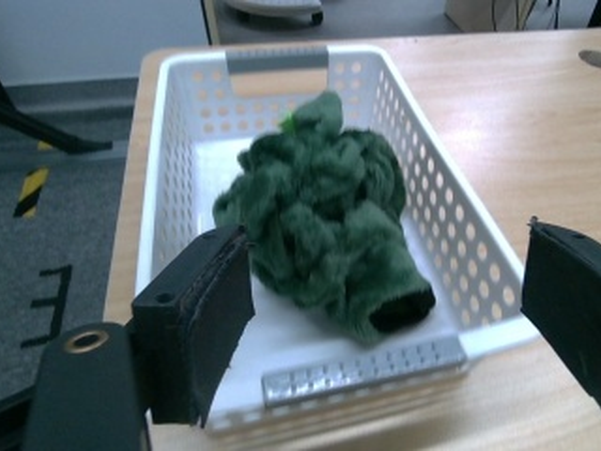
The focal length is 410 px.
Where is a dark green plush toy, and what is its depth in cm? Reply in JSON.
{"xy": [316, 194], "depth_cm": 20.7}
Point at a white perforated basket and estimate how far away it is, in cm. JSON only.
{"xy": [211, 117], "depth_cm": 33.6}
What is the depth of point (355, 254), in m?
0.22
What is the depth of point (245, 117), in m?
0.34
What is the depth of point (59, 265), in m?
0.96
